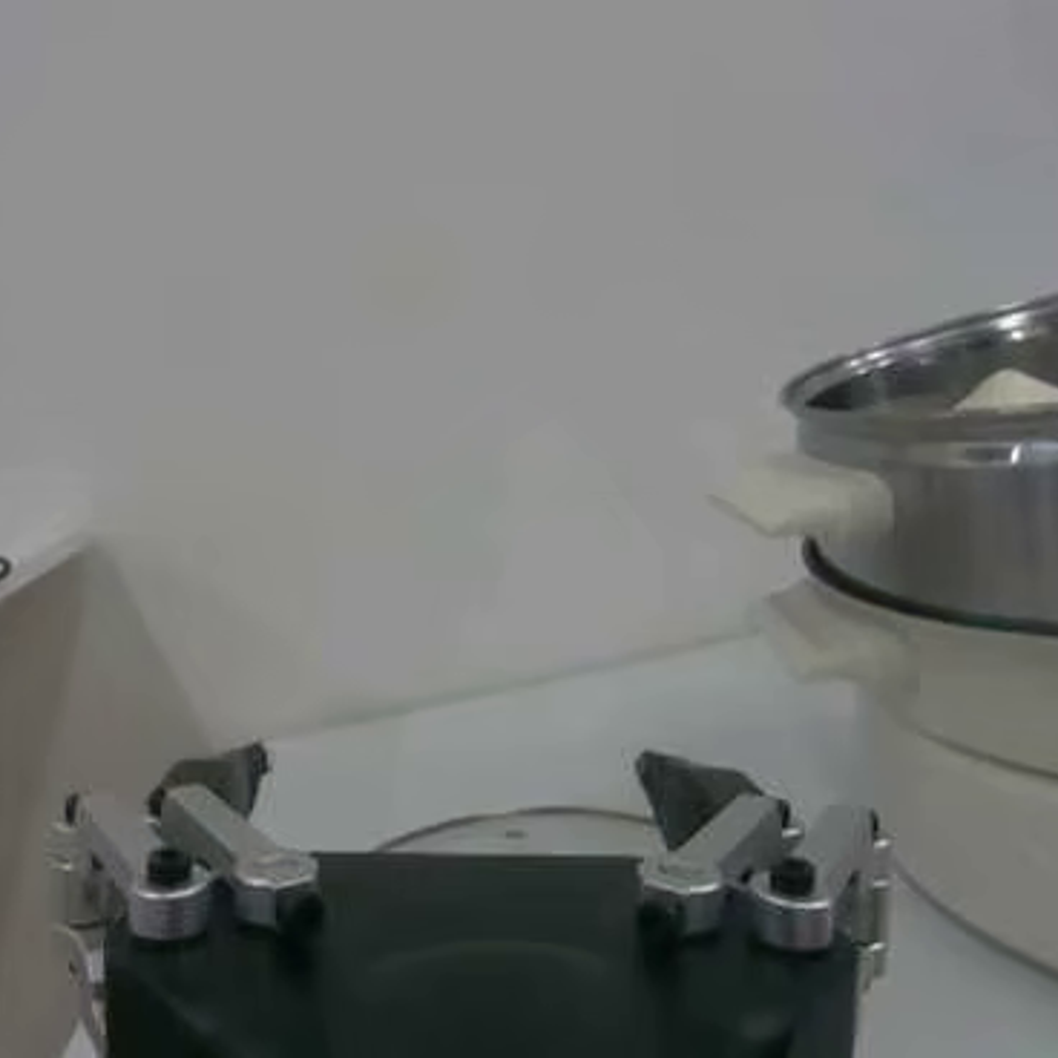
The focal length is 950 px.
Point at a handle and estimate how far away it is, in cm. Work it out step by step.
Position in the image: (794, 493)
Opposite edges: (717, 492), (889, 501)
Apparent size = sqrt((889 - 717)^2 + (501 - 492)^2) = 172 px
Real size ≈ 6.7 cm
Depth = focal length * real size / apparent size = 950 * 6.7 / 172 = 37.0 cm
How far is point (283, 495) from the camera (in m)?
0.72
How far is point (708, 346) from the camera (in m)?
0.67
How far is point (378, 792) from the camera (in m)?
0.64
